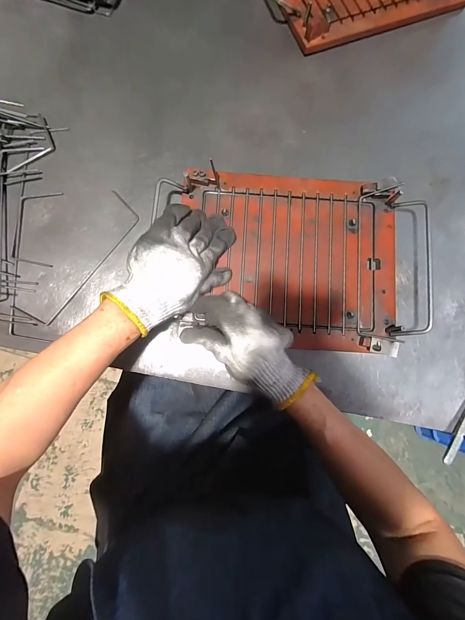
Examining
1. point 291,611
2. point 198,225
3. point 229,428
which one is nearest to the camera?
point 291,611

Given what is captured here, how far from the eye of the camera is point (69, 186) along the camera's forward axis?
16.58 inches

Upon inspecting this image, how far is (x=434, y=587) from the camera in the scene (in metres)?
0.227

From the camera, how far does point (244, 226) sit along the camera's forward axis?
412 mm

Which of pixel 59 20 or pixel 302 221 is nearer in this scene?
pixel 302 221

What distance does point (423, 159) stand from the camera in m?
0.452

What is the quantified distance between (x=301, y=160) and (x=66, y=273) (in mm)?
374

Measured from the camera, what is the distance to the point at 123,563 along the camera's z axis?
0.218 metres

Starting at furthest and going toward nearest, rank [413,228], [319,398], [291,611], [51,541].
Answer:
[51,541] → [413,228] → [319,398] → [291,611]

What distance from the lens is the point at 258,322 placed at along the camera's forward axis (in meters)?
0.318

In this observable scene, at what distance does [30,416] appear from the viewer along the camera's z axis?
0.249m

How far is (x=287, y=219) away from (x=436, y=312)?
9.81 inches

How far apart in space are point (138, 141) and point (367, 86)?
38.3cm

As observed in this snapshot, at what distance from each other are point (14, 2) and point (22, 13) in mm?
26

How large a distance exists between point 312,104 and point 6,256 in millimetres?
507

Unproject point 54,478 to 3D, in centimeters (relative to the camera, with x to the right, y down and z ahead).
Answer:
(-61.6, 58.2, 101.6)

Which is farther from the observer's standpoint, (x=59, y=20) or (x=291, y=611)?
(x=59, y=20)

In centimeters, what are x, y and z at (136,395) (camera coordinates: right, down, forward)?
(-16.1, 14.3, 49.3)

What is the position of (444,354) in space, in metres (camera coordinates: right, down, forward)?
(0.294, 0.062, 0.405)

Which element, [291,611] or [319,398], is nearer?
[291,611]

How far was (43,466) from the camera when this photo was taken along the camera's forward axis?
102.1 cm

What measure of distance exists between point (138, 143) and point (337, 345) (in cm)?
40.6

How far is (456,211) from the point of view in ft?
1.426
